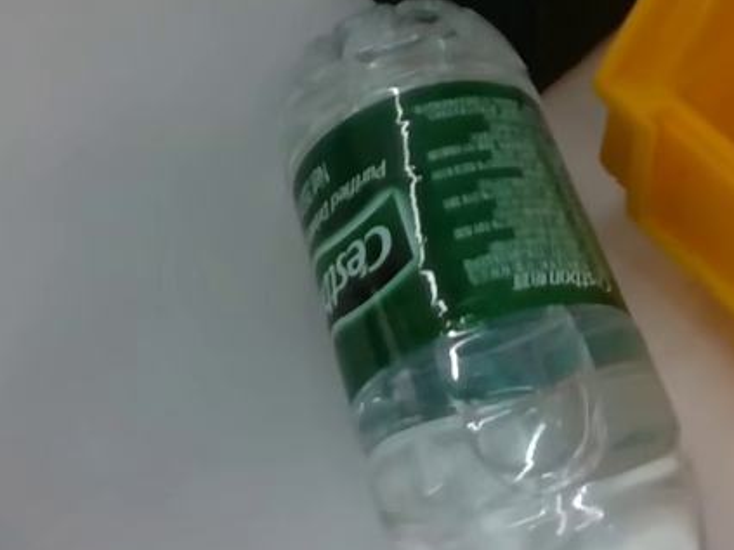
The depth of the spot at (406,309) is 194 mm.
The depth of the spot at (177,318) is 256 mm.
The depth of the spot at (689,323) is 246 mm.
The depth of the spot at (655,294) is 251 mm.
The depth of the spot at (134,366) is 251 mm.
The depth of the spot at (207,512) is 233 mm.
